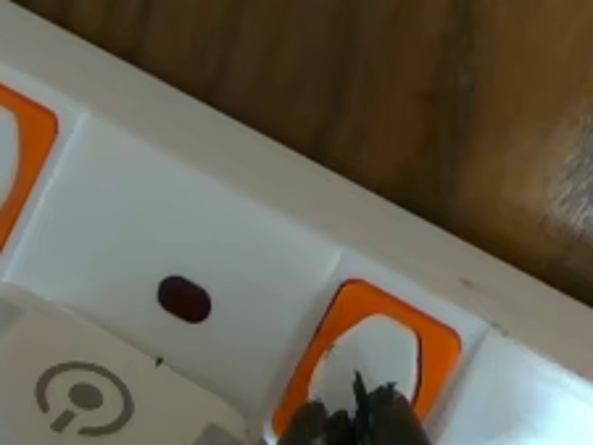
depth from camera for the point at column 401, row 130 Maybe 4.3 in.
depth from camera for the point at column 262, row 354 Maybe 4.0 in.
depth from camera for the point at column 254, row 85 Maybe 4.5 in.
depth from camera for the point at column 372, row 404 Maybe 3.6 in.
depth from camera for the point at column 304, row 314 Maybe 3.9 in.
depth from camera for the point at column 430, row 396 Maybe 3.9 in.
